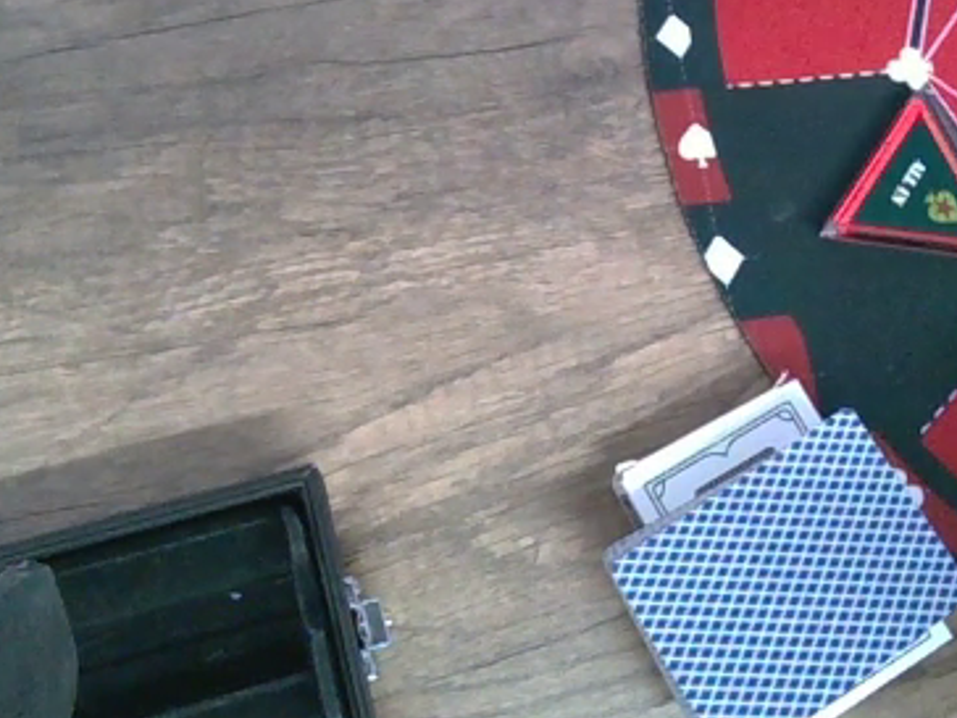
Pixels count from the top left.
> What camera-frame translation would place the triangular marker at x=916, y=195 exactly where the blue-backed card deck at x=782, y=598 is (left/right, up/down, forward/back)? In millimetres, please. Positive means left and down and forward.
(+64, +115, -74)
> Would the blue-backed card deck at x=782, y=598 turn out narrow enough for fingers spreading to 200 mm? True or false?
true
